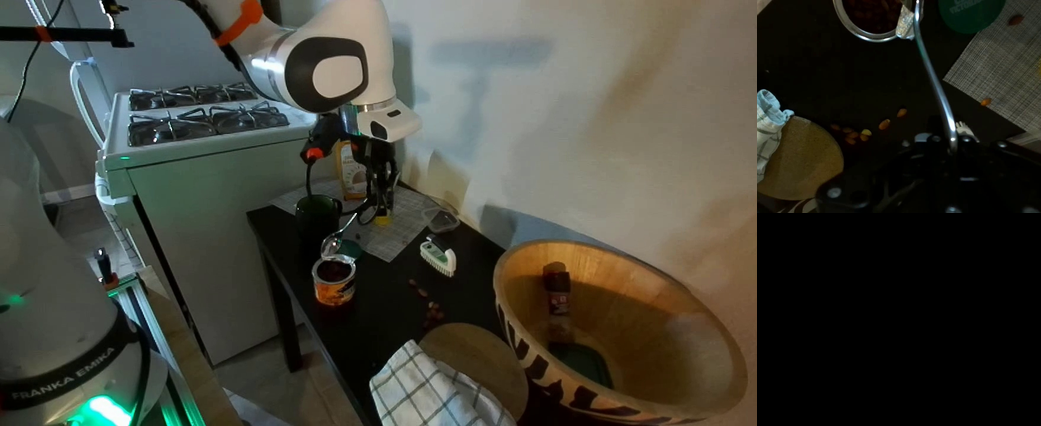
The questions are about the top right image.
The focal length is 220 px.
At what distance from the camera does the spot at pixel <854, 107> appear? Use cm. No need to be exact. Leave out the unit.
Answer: 34
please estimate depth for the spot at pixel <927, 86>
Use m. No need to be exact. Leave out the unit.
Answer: 0.34
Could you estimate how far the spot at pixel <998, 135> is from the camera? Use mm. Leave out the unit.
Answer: 392
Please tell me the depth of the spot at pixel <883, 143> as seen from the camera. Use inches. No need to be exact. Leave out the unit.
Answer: 15
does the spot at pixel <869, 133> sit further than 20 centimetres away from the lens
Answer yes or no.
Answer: yes
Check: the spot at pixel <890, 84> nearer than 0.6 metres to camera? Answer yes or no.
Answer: yes
